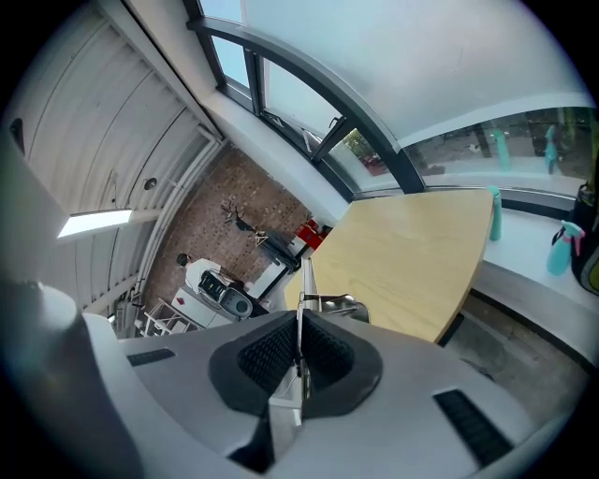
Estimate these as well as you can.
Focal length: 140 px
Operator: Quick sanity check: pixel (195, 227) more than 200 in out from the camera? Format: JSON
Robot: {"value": false}
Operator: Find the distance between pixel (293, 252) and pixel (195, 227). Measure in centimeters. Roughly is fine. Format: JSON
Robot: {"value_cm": 210}
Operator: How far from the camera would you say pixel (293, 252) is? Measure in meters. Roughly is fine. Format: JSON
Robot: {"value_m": 2.77}
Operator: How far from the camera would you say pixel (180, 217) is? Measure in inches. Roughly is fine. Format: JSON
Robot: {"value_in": 95}
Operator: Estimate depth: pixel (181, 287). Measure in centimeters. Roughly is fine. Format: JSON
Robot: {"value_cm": 213}
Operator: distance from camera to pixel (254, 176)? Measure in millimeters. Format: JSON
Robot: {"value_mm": 2541}
